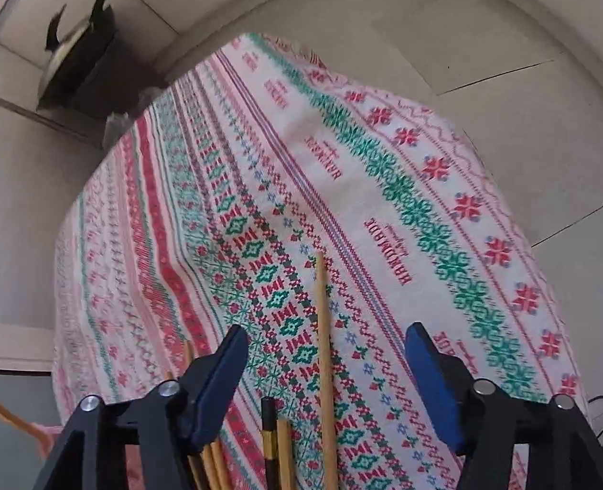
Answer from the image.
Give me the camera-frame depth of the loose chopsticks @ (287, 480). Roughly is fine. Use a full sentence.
The camera sees the loose chopsticks @ (287, 480) at a depth of 137 millimeters.
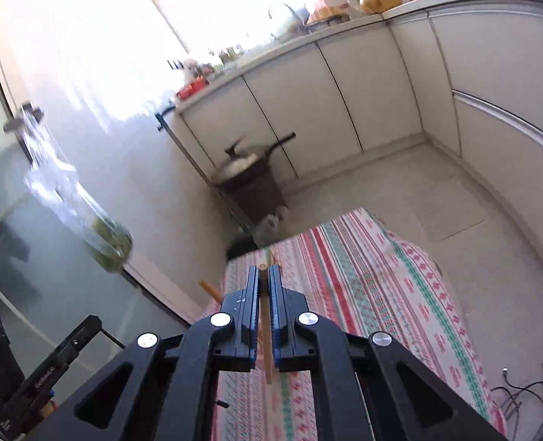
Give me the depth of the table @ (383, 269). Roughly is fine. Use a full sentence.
The camera sees the table @ (383, 269) at a depth of 452 millimeters.
